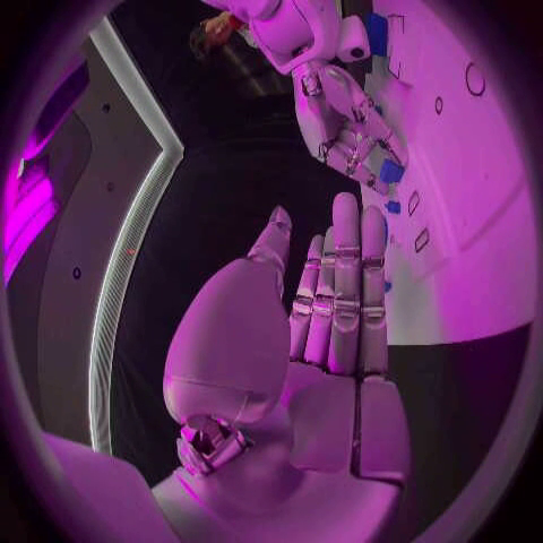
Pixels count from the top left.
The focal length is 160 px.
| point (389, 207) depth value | 16.1 centimeters. |
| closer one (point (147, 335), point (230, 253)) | Point (230, 253). |
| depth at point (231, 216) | 81.4 centimeters. |
